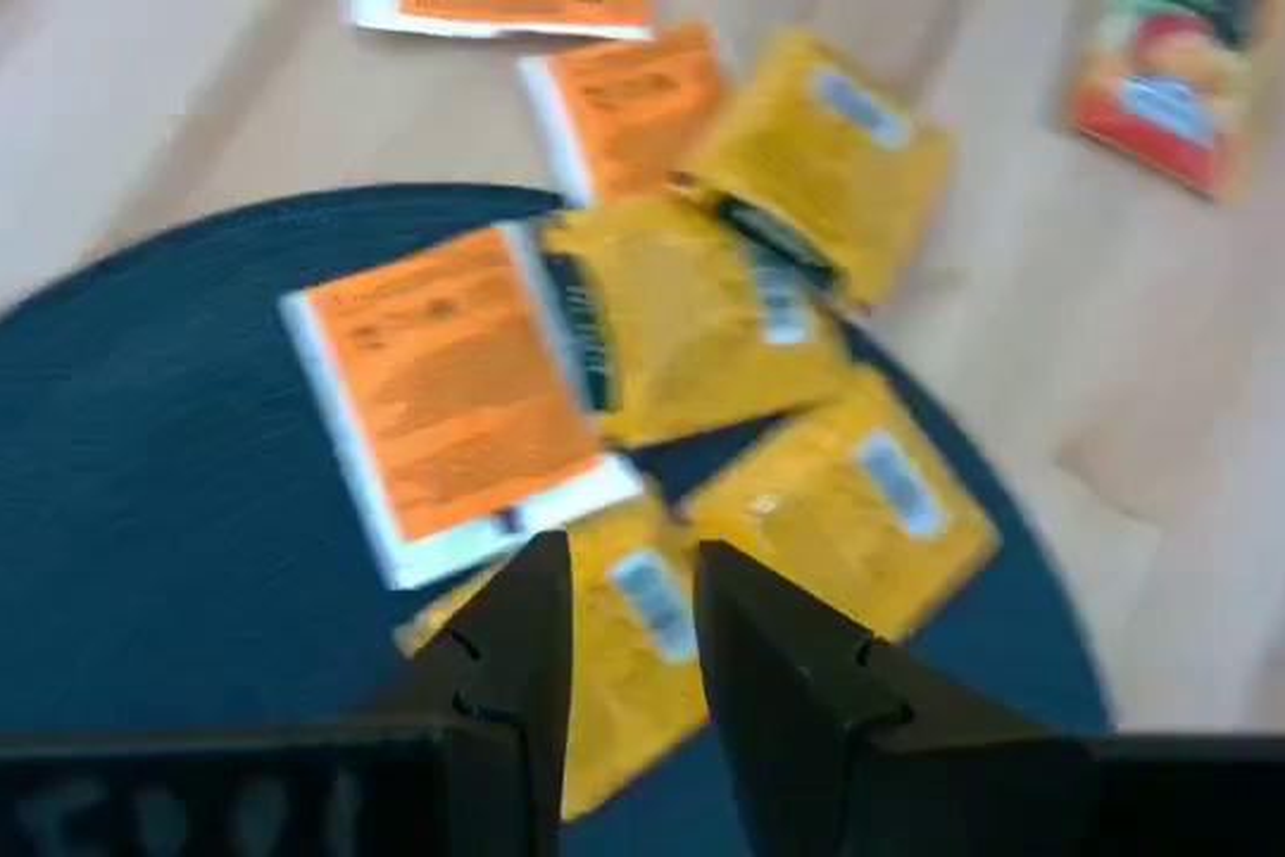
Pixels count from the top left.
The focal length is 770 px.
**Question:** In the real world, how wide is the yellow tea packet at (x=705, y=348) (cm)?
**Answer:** 6.7

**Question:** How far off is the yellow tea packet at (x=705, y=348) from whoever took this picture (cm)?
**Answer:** 20.5

